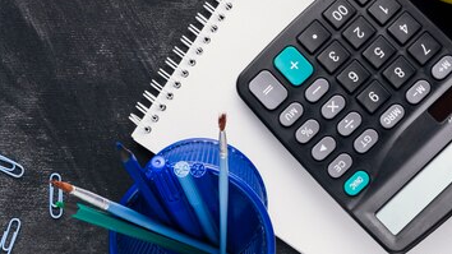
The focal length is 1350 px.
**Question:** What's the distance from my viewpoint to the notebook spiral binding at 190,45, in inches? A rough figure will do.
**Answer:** 33 inches

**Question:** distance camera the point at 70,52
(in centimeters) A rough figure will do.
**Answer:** 84 centimeters

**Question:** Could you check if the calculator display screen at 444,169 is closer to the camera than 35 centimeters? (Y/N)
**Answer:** N

